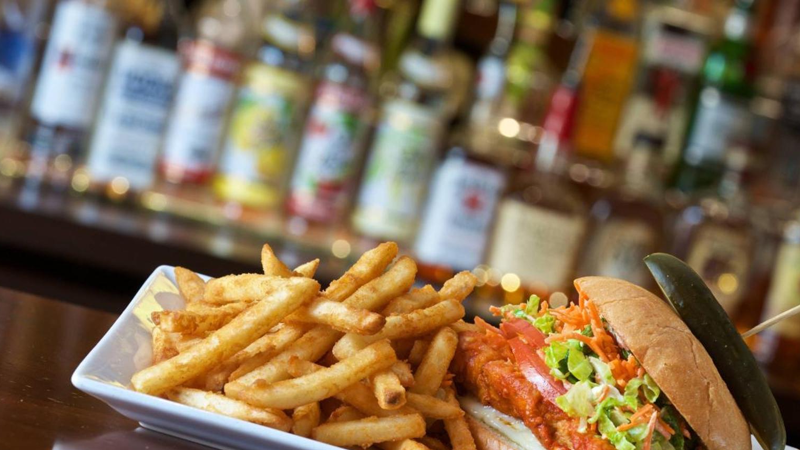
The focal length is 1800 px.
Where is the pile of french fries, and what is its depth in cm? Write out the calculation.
Position in the image: (325, 357)
Opposite edges: (151, 319), (451, 382)
Span in pixels = sqrt((451 - 151)^2 + (382 - 319)^2) = 307 px
Real span ≈ 14.2 cm
Depth = focal length * real span / span in pixels = 1800 * 14.2 / 307 = 83.3 cm
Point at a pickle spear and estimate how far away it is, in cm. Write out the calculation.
Position in the image: (721, 347)
Opposite edges: (660, 253), (784, 448)
Span in pixels = sqrt((784 - 660)^2 + (448 - 253)^2) = 231 px
Real span ≈ 11.4 cm
Depth = focal length * real span / span in pixels = 1800 * 11.4 / 231 = 88.8 cm
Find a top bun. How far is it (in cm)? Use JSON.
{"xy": [677, 369], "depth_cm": 85.0}
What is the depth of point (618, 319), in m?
0.866
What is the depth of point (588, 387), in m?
0.858
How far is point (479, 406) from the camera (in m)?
0.897
